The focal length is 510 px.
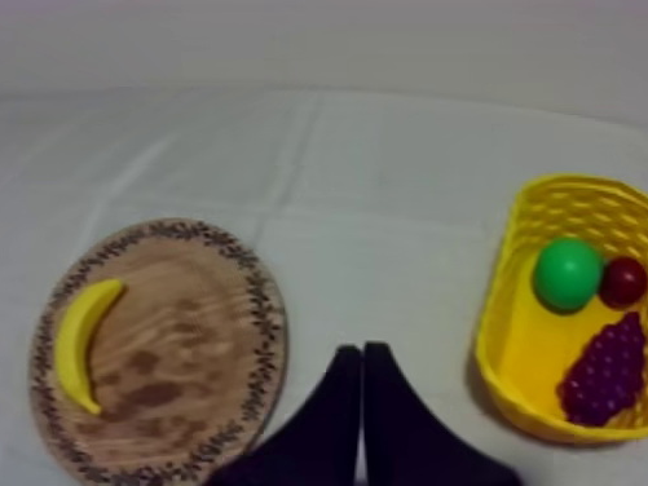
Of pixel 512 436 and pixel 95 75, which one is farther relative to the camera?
pixel 95 75

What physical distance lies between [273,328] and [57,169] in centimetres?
43.6

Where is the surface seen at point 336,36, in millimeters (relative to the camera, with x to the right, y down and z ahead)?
(12, -257, 590)

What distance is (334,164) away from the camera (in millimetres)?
575

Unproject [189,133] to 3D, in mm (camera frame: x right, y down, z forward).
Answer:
(-181, -144, 643)

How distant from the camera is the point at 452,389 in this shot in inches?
16.56

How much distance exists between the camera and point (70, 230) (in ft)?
1.94

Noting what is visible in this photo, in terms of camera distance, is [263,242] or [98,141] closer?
[263,242]

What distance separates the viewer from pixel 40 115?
29.18 inches

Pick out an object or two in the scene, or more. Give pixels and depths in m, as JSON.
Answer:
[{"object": "board", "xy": [184, 354], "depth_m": 0.477}, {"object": "banana", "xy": [84, 339], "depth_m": 0.484}, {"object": "basket", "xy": [516, 354], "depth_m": 0.423}, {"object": "green round fruit", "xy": [568, 273], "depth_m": 0.403}, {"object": "small red fruit", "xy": [625, 279], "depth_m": 0.401}]

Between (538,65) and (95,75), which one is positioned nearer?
(538,65)

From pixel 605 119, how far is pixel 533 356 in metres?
0.34

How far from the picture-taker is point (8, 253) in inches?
23.37

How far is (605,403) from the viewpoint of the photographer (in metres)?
0.35

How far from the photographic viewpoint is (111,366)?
48.3 cm

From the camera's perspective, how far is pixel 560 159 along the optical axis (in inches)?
21.04

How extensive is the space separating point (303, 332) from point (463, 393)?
0.16 meters

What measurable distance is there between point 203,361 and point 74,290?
0.20 metres
